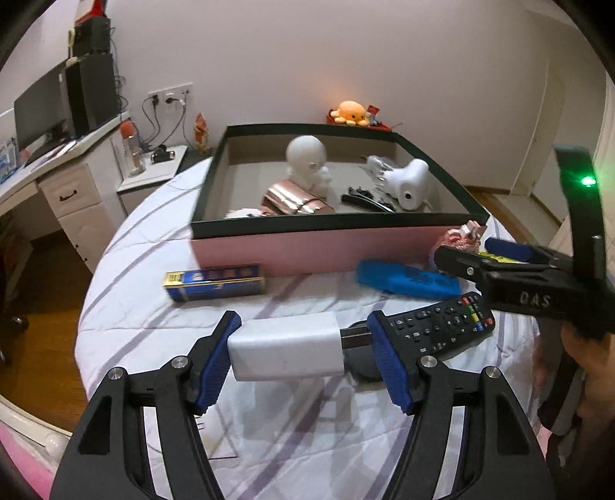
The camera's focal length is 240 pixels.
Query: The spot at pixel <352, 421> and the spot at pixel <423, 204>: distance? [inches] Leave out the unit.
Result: 10.7
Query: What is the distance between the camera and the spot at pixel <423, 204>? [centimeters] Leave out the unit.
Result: 28.4
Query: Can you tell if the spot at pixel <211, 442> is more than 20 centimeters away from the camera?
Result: no
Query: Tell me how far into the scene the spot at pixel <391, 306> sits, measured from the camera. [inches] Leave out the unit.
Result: 7.0
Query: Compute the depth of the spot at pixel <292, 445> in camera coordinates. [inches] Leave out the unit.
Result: 4.0
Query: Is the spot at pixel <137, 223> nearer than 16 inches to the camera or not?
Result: yes
